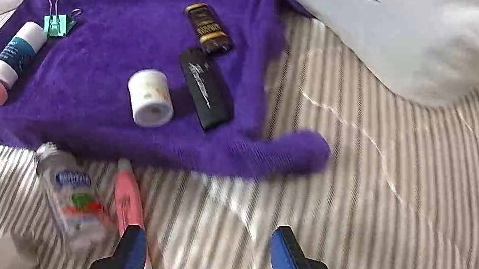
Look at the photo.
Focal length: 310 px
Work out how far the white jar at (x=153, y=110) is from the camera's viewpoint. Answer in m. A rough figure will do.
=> ~0.21 metres
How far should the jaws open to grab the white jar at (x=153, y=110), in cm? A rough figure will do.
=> ~3 centimetres
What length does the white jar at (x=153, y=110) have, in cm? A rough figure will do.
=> ~4 centimetres
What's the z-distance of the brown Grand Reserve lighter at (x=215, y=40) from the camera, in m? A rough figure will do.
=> ~0.25 metres
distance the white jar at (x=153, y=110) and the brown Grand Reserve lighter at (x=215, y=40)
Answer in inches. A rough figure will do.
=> ~4 inches
